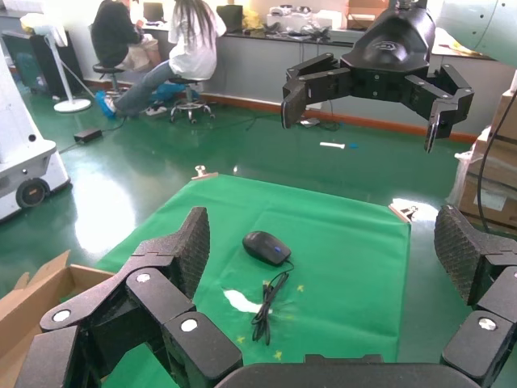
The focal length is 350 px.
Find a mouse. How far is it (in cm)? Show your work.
Position in the image: (265, 246)
Opposite edges: (245, 237), (288, 258)
Size in pixels = √((288 - 245)² + (258 - 237)²) = 48 px
Physical size ≈ 9.8 cm
Distance = focal length × physical size / size in pixels = 350 × 9.8 / 48 = 71.5 cm
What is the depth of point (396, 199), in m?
2.545
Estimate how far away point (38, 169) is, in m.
2.189
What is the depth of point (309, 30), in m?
3.464
